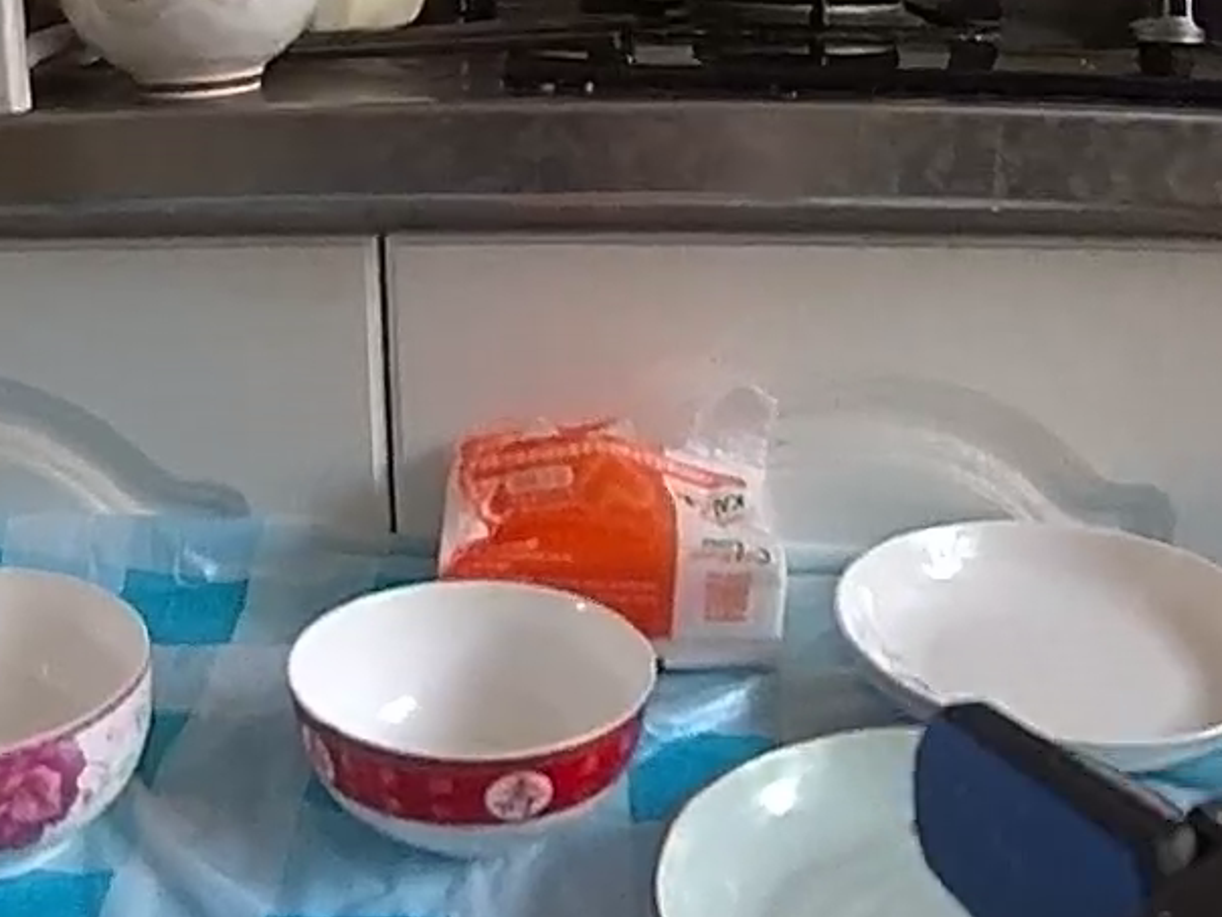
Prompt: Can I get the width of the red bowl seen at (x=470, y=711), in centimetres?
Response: About 10.7 centimetres

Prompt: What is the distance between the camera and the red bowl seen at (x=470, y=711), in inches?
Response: About 19.2 inches

